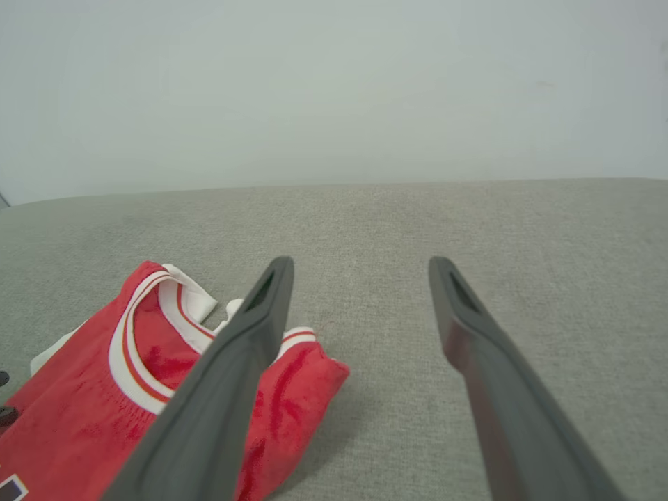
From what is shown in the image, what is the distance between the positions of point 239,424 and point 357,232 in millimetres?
269

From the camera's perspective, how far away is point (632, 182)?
0.361 meters

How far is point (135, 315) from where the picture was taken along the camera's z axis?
237 mm

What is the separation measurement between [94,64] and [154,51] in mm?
128

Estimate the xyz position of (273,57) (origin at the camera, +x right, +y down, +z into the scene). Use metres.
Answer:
(-0.093, -0.297, 0.520)

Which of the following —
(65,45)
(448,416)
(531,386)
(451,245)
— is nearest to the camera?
(531,386)

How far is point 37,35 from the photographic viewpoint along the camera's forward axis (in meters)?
0.575

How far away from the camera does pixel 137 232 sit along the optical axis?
15.62 inches

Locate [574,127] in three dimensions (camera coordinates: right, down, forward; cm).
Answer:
(36.5, -18.8, 48.3)

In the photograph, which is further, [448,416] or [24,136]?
[24,136]

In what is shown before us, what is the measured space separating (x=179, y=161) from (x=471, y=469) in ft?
2.250

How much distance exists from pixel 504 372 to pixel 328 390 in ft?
0.380

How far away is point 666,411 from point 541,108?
1.491 ft

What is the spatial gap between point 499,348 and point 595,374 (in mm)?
171

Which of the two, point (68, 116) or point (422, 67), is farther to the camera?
point (68, 116)

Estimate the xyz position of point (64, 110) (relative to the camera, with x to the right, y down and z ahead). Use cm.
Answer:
(-51.5, -26.8, 65.6)

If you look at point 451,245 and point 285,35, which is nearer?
point 451,245

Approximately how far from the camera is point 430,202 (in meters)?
0.367

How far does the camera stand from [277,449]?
15.6 centimetres

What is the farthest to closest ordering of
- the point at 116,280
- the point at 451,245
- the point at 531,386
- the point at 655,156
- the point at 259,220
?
1. the point at 655,156
2. the point at 259,220
3. the point at 116,280
4. the point at 451,245
5. the point at 531,386

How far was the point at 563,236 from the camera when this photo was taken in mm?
284

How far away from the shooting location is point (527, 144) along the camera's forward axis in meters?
0.513

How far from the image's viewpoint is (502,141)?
520 mm
